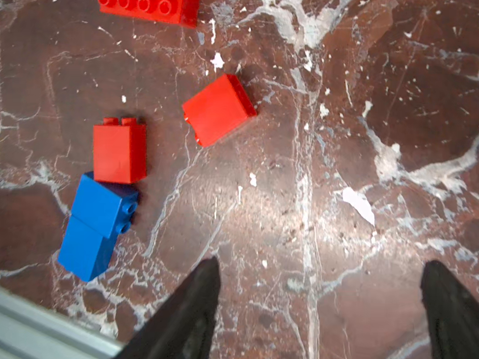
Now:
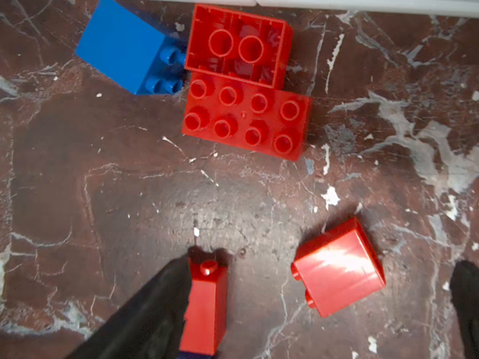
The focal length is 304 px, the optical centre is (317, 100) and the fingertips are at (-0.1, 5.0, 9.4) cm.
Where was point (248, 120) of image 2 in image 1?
out of view
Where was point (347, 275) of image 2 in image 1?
[220, 112]
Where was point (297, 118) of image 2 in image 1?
out of view
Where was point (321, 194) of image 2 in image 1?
[210, 60]
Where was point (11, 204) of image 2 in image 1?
[0, 90]
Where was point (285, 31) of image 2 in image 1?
out of view
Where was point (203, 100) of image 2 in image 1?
out of view
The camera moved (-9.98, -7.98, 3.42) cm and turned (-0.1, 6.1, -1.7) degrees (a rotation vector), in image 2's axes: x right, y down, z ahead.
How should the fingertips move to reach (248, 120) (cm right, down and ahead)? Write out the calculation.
Same point in image 1: out of view, so can't triangulate
Estimated depth ≈ 15.6 cm
Right of the camera = (x − centre x) × depth / focal length = (248 − 317) × 15.6 / 304 = -3.5 cm
Down from the camera = (y − centre y) × depth / focal length = (120 − 100) × 15.6 / 304 = 1.0 cm
From the fingertips = (right, down, depth) − fingertips = (-3.5, 1.0, 15.6) − (-0.1, 5.0, 9.4) = (-3.4, -4.0, 6.2) cm
Between the fingers? no
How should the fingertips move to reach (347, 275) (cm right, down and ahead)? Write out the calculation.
Same point in image 1: (220, 112)
Lens distortion: small
Without the rotation = (220, 112) rotated by (0.1, -6.1, 1.7) degrees = (183, 108)
Shift in y = 108 − 275 = -167 px
Pixels from centre = 108 − 100 = 8 px
Depth = (focal length × move down − pixels from centre × move ahead) / shift = (304 × (-7.98) − 8 × 3.42) / (-167) = (-2425.92 − 27.36) / (-167) = -2453.28 / (-167) = 14.7 cm
Right of the camera ≈ 1.5 cm
Down from the camera ≈ 7.9 cm
From the fingertips = (right, down, depth) − fingertips = (1.5, 7.9, 14.7) − (-0.1, 5.0, 9.4) = (1.6, 2.9, 5.3) cm
Between the fingers? no
